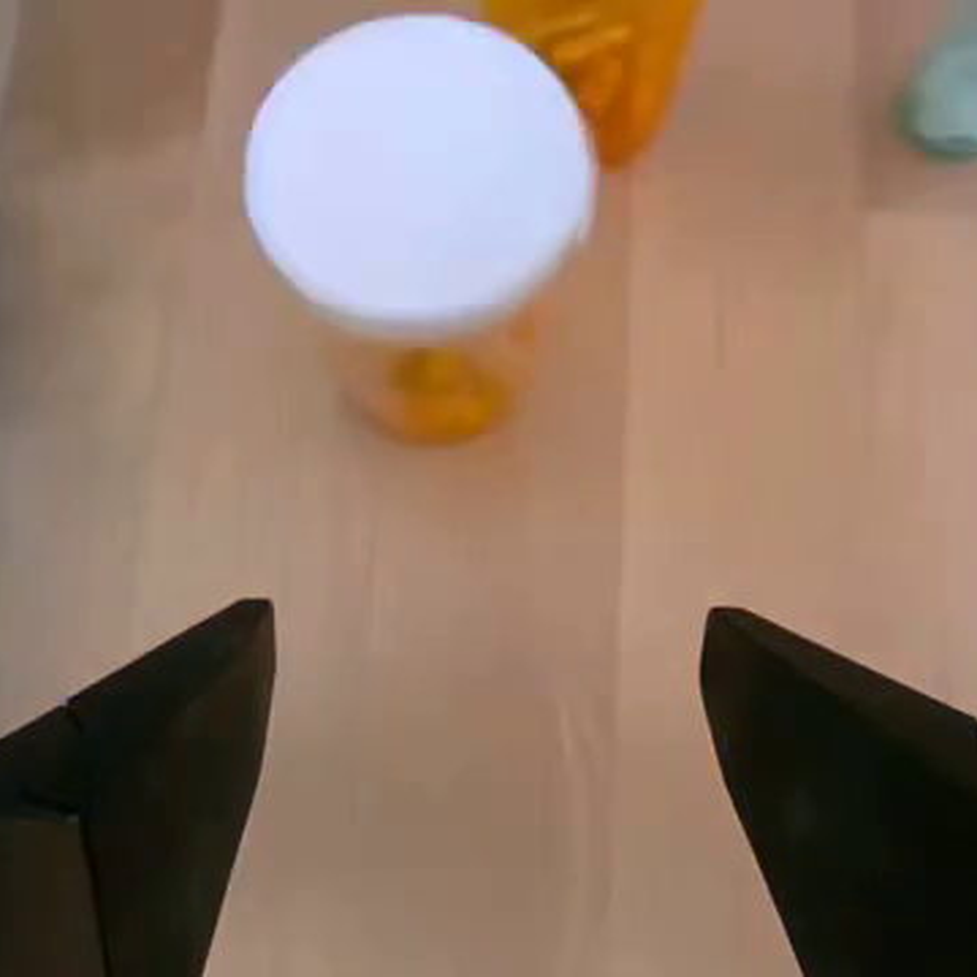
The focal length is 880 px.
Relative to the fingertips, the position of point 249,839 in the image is lower.
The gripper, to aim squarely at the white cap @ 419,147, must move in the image up.
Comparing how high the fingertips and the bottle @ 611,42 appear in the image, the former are lower.
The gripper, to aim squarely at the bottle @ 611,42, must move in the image up.
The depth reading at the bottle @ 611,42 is 0.154 meters.
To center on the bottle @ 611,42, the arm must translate right.
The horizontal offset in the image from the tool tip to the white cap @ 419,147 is 0.009 meters to the left.
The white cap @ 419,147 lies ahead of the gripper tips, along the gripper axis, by 0.031 meters.
